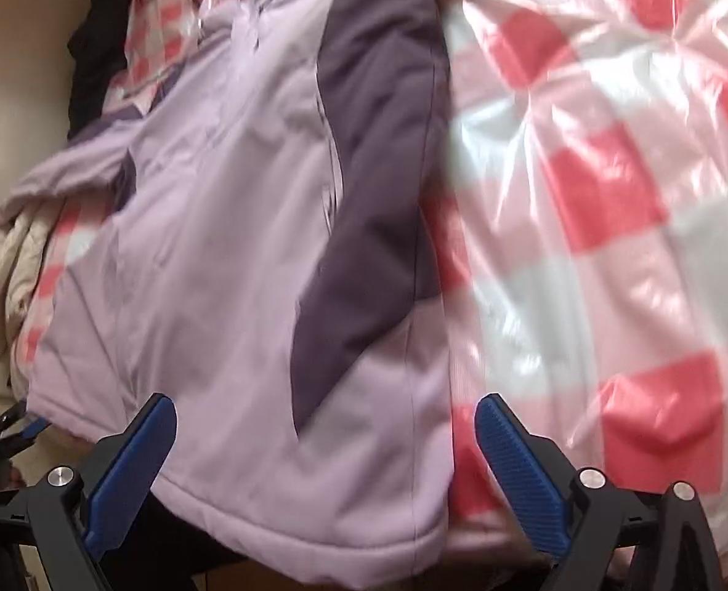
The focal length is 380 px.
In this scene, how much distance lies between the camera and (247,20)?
0.455m

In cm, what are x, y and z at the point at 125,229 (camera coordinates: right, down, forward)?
(-26.8, -7.6, 36.7)

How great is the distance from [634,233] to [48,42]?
1.509m

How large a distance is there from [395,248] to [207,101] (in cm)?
43.2

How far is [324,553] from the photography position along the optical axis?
179 millimetres

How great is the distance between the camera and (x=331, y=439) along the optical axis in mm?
204

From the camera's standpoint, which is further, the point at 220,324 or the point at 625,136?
the point at 220,324

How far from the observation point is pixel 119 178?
503 mm

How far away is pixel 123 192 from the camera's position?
0.500 meters

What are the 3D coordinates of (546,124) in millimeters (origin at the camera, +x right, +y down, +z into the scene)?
(102, -92, 176)

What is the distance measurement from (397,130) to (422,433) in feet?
0.543

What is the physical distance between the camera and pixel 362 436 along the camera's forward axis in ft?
0.637

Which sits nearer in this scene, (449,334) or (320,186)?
(449,334)

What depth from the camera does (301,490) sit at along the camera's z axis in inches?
8.05

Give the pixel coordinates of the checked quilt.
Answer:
(619, 212)

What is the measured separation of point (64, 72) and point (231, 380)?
4.174 feet

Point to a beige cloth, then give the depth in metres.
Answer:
[11,266], 0.494 metres

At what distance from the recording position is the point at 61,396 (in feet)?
1.071

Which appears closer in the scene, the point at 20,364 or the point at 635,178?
the point at 635,178
